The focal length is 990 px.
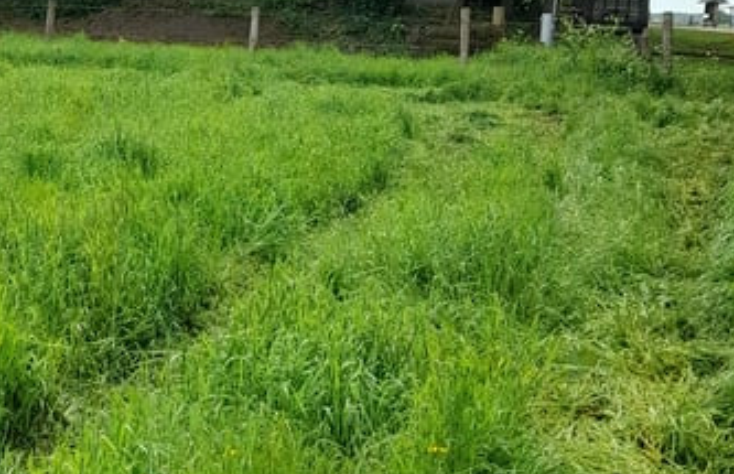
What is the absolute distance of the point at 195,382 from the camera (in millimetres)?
3687

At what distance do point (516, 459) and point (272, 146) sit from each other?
5490mm

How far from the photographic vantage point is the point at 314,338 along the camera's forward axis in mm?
4089

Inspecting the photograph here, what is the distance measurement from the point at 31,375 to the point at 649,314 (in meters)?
3.11

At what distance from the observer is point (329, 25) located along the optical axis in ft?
83.6

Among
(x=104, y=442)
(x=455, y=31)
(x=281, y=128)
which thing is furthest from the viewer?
(x=455, y=31)

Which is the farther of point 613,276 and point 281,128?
point 281,128

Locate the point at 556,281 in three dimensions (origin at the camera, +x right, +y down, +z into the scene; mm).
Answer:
(965, 228, 5410)

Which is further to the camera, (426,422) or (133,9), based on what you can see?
(133,9)

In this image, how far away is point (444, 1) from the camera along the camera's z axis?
101 feet

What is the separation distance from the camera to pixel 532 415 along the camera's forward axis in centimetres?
389

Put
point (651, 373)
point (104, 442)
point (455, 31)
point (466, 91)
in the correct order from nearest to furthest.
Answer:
point (104, 442), point (651, 373), point (466, 91), point (455, 31)

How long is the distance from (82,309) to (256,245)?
1662 mm

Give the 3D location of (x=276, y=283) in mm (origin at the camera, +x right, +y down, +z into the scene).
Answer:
(-453, 228, 4902)

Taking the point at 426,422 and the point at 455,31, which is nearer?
the point at 426,422

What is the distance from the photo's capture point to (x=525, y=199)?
22.9 ft

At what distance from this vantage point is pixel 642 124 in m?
12.1

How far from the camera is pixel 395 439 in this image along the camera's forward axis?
3.31 m

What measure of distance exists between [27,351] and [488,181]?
461 centimetres

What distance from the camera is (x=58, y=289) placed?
437 centimetres

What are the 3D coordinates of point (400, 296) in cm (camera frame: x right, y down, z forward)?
(14, 28, 477)

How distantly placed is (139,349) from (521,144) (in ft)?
21.1

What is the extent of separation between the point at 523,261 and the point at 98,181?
114 inches
